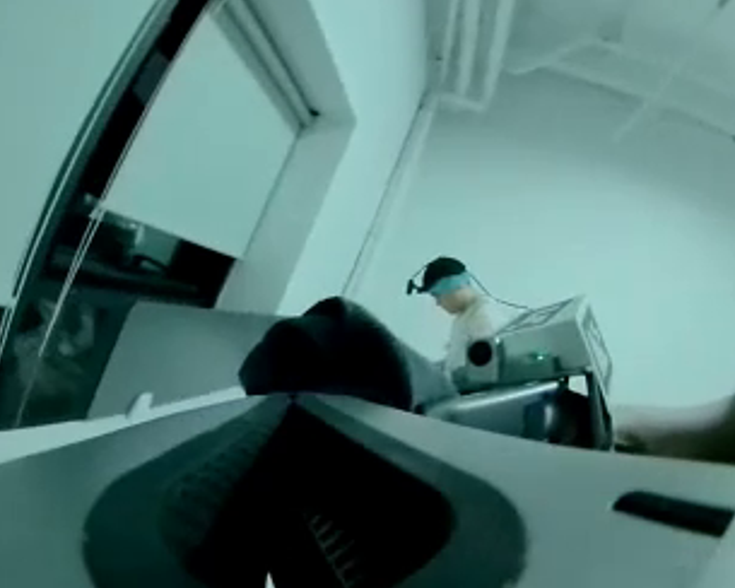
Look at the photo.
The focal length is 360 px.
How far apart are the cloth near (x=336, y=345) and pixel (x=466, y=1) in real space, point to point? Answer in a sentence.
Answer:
The segment joining the cloth near (x=336, y=345) and pixel (x=466, y=1) has a length of 84.7 in.
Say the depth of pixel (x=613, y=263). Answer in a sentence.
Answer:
The camera is separated from pixel (x=613, y=263) by 97.4 in.
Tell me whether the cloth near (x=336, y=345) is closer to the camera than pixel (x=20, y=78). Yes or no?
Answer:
Yes.
